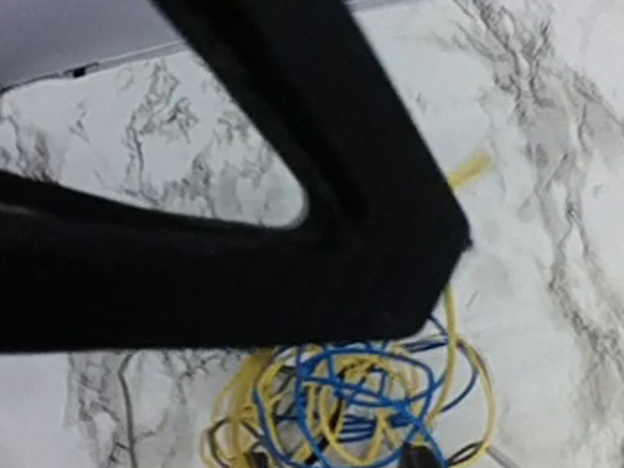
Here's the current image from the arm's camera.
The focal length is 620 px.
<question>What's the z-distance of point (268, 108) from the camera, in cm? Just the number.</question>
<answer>5.5</answer>
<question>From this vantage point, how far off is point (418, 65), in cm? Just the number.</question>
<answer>35.0</answer>
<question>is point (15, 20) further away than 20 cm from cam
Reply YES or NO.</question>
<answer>YES</answer>
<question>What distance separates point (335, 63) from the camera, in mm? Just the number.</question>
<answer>51</answer>
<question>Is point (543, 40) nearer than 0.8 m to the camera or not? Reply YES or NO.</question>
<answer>YES</answer>
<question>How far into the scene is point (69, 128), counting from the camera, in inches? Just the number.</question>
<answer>13.8</answer>
